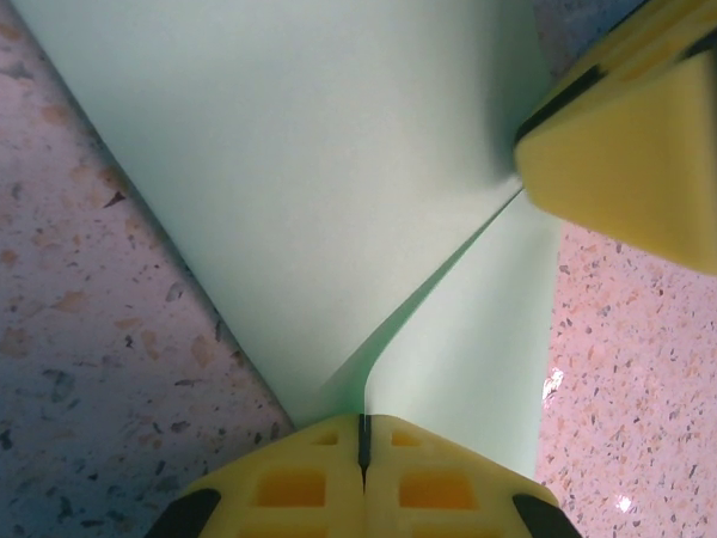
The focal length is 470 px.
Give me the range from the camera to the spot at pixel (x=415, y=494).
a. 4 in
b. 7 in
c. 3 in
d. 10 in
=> c
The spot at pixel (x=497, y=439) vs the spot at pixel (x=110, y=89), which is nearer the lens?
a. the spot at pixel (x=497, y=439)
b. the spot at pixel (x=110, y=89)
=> b
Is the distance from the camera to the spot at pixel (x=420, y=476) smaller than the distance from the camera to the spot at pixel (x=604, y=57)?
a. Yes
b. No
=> a
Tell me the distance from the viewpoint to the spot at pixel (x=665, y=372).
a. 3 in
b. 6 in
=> b
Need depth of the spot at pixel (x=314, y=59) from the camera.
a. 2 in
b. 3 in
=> b
